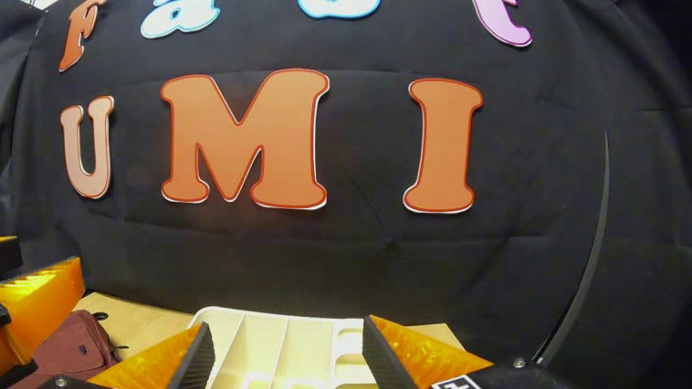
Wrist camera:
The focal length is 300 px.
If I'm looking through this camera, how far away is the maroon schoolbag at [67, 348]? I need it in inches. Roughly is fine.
Approx. 11 in
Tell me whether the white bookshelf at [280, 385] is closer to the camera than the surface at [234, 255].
Yep
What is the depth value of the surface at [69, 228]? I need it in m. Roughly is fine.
Approx. 0.59 m
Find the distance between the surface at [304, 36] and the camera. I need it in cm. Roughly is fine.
Approx. 50 cm
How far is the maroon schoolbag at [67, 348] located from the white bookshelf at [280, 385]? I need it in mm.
Approx. 439 mm
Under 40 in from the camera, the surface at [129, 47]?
Yep
